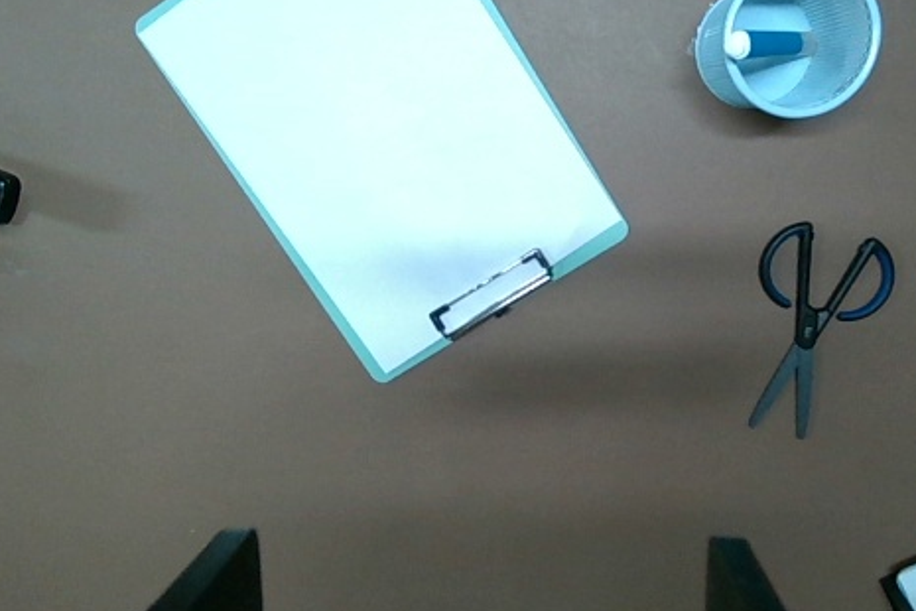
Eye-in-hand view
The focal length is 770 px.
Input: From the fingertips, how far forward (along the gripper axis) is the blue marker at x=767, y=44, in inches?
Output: 11.9 in.
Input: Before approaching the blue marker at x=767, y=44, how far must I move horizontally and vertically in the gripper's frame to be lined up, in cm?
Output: Right: 14.7 cm / up: 16.3 cm.
